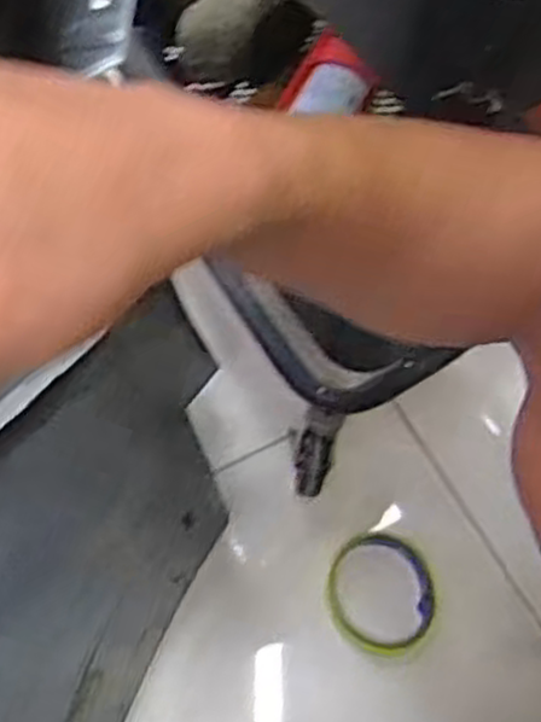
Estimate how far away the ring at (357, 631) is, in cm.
70.6
